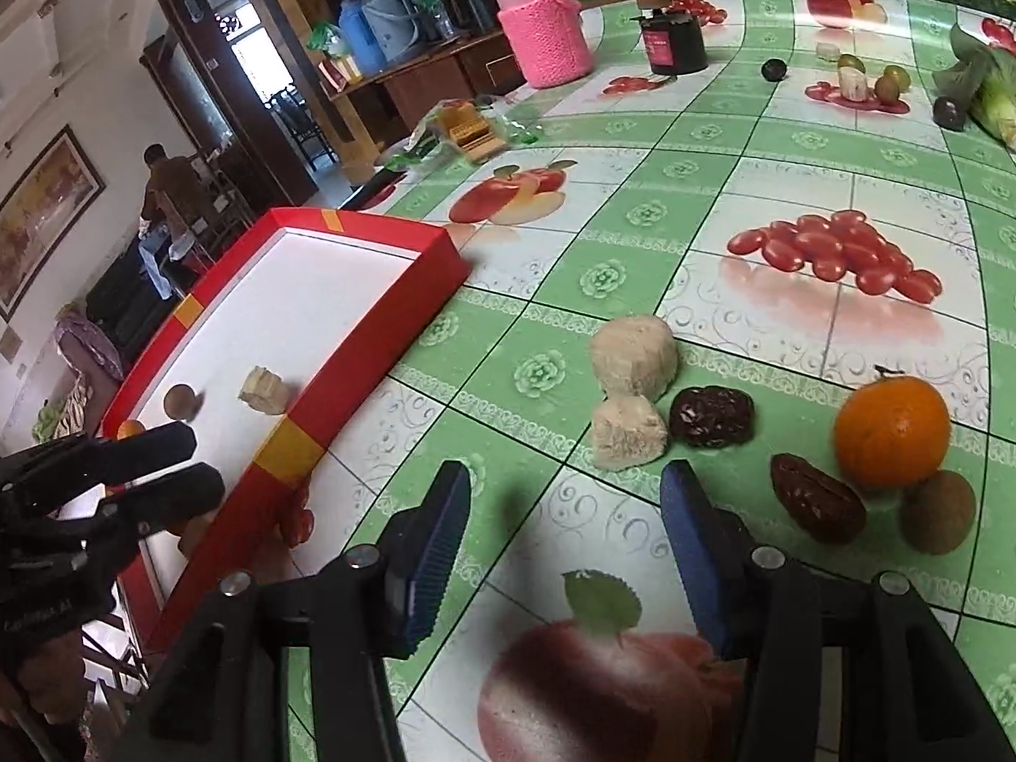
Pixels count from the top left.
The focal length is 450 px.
(1) First claim: the red fruit at (780, 254) is nearer the camera than the orange at (893, 429). Second claim: the orange at (893, 429) is nearer the camera than the red fruit at (780, 254). Which is false, the first claim or the second claim?
1: the first claim
2: the second claim
Solution: 1: the first claim
(2) If this photo were flipped upside down, would the red fruit at (780, 254) appear below the orange at (893, 429)?
1: no
2: yes
Solution: 2: yes
(3) After exchanging the positions of the red fruit at (780, 254) and the orange at (893, 429), would the camera see the orange at (893, 429) as the more distant of the two?
1: no
2: yes
Solution: 2: yes
(4) Suppose the image is a map with north at the top. Is the orange at (893, 429) north of the red fruit at (780, 254)?
1: no
2: yes
Solution: 1: no
